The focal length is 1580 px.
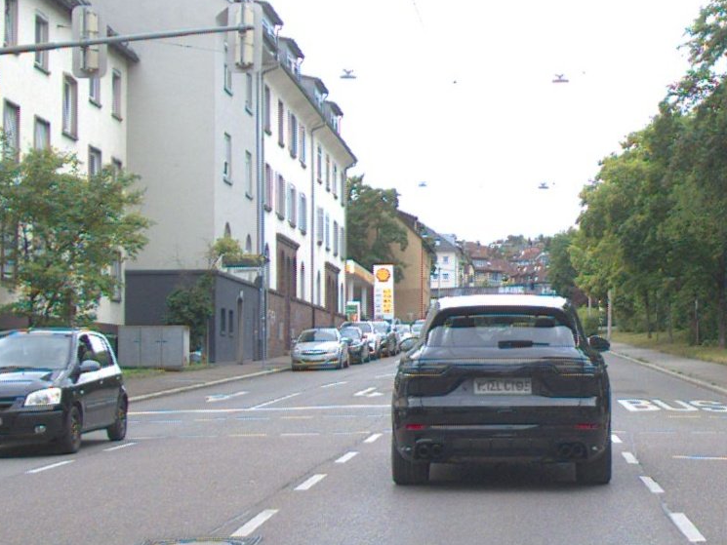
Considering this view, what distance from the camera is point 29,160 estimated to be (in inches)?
1557

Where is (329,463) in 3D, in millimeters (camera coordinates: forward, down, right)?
(16764, 1922, -353)

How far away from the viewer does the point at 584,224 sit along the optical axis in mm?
71848

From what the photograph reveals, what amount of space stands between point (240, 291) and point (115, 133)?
27.5ft

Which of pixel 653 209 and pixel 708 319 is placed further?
pixel 708 319

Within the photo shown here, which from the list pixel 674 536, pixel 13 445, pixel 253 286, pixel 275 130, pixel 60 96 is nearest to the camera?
pixel 674 536

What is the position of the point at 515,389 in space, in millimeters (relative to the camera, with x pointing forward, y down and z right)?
(13169, 937, 1271)

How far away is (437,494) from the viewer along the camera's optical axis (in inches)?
525

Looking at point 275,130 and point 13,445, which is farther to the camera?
point 275,130

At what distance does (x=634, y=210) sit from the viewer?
7005 centimetres

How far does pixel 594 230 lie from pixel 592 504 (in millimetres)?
61390

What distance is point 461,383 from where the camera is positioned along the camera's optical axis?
43.1 feet

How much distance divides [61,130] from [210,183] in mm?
8336

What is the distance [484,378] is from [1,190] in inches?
1161

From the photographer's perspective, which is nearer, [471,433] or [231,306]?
[471,433]

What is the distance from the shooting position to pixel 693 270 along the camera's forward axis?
58.1 metres

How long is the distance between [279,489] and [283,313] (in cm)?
5581

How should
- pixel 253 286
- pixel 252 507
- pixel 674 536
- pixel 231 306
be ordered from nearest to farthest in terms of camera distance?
pixel 674 536
pixel 252 507
pixel 231 306
pixel 253 286

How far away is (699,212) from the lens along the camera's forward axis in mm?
43027

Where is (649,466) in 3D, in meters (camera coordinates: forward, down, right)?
(15.83, 1.89, 2.90)

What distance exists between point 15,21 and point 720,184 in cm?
1937

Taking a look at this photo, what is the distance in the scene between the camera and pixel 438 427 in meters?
13.2

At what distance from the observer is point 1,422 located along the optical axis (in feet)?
62.4
